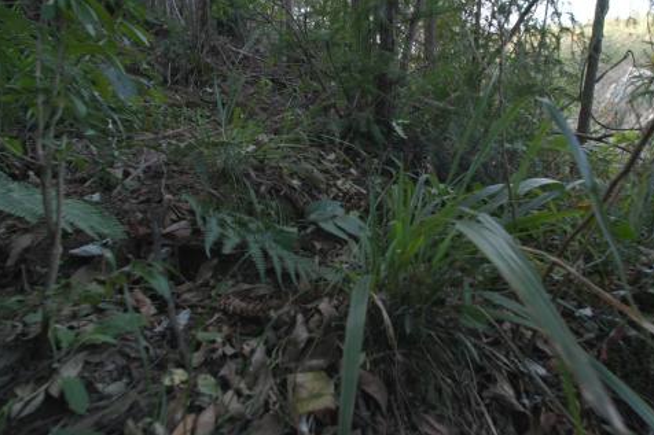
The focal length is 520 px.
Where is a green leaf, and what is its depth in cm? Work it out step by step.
Position in the image: (542, 310)
Endpoints: (478, 214), (627, 434)
Span in pixels = sqrt((627 - 478)^2 + (434 - 214)^2) = 266 px
True span: about 30.1 cm
Depth = focal length * true span / span in pixels = 520 * 30.1 / 266 = 58.8 cm
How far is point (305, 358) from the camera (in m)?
0.861
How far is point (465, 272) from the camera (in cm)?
88.6
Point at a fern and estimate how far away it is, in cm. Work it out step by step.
Position in the image: (256, 243)
Endpoints: (187, 198), (329, 276)
Span in pixels = sqrt((329 - 187)^2 + (276 - 198)^2) = 162 px
True span: about 31.9 cm
Depth = focal length * true span / span in pixels = 520 * 31.9 / 162 = 102.4 cm
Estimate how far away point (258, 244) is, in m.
1.015
